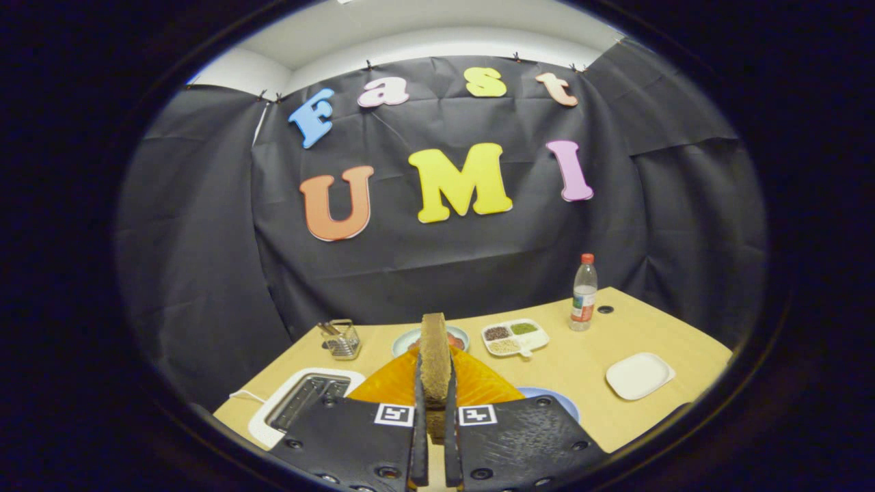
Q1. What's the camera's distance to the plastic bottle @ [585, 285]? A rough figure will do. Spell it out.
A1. Forty-five centimetres.

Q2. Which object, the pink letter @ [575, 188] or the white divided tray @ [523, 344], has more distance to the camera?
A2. The pink letter.

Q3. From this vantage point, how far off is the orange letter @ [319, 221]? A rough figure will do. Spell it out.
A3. Seventy-six centimetres.

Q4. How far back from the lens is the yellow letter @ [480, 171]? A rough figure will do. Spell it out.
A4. Seventy-seven centimetres.

